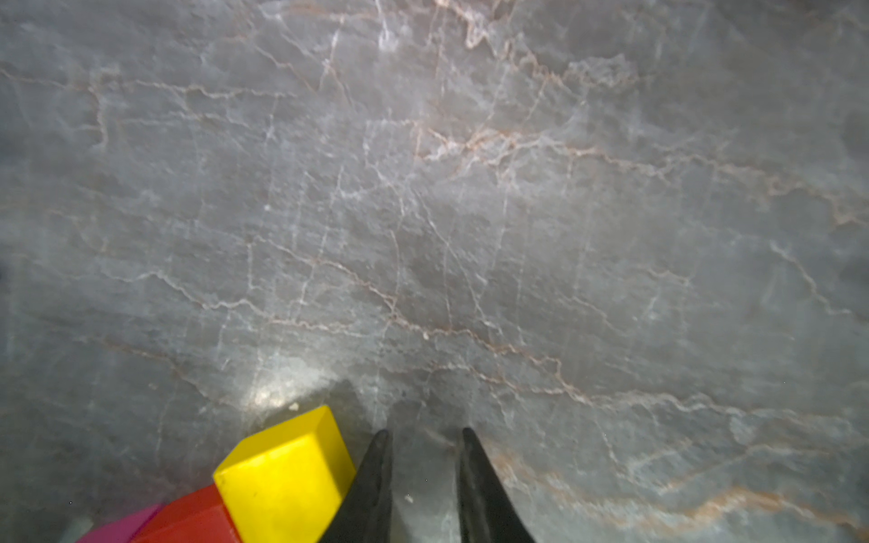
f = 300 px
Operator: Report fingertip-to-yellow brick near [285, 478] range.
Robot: Roughly 41 mm
